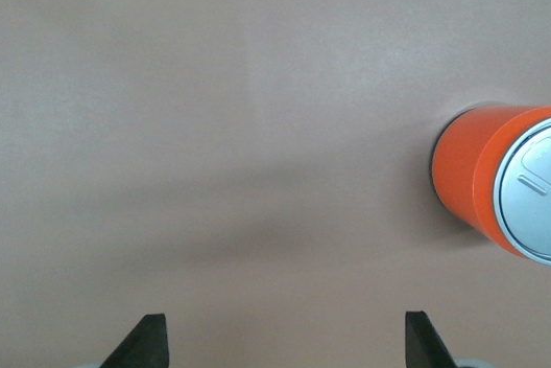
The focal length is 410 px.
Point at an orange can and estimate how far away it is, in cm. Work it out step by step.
Pixel: (546, 179)
Edge pixels: (537, 260), (539, 105)
Apparent size = sqrt((539 - 537)^2 + (260 - 105)^2) = 155 px
Real size ≈ 16.9 cm
Distance = focal length * real size / apparent size = 410 * 16.9 / 155 = 44.7 cm
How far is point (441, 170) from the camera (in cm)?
57.4
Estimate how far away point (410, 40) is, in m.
0.60
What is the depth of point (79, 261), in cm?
66.0
